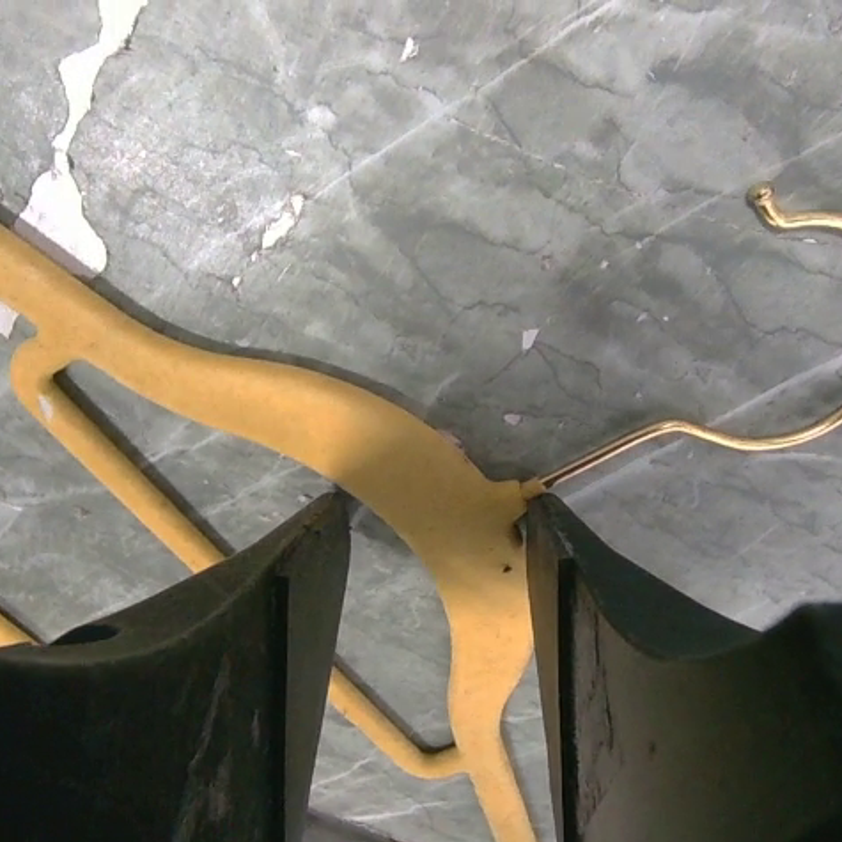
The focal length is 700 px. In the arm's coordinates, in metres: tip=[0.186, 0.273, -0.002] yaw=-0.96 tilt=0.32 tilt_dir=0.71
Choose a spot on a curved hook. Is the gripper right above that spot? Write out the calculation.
Curved hook: pixel (763, 202)
Where the gripper would land: (449, 499)
Offset right in the picture ≈ 0.053 m
Offset up in the picture ≈ 0.063 m
Picture right, in the arm's axes = (cos(yaw), sin(yaw)) = (cos(-0.96), sin(-0.96)) = (0.574, -0.819)
Picture up, in the arm's axes = (-sin(yaw), cos(yaw)) = (0.819, 0.574)
Move = offset right × picture right + offset up × picture up = 0.053 × (0.574, -0.819) + 0.063 × (0.819, 0.574) = (0.082, -0.007) m
New position = tip + move = (0.186, 0.273) + (0.082, -0.007) = (0.268, 0.266) m
Distance to move = √(0.082² + (-0.007)²) = 0.082 m
Lined up (within 0.02 m)? 0.082 ≥ 0.02, so no
